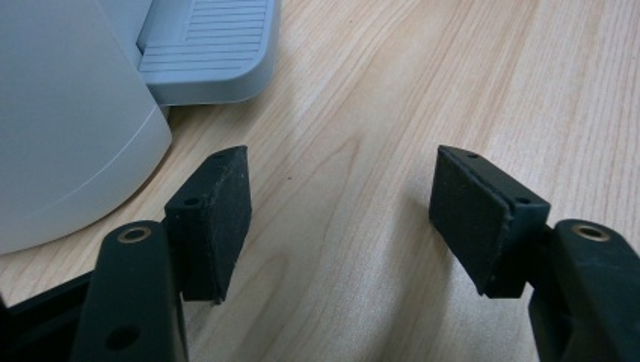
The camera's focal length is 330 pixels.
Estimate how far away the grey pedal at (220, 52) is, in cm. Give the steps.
Physical size ≈ 4.1 cm
Opposite edges: (141, 52), (275, 52)
Apparent size = 275 - 141 = 134 px
Depth = focal length * physical size / apparent size = 330 * 4.1 / 134 = 10.1 cm
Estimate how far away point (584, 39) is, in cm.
14.3
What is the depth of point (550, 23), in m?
0.147
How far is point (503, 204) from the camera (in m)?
0.065
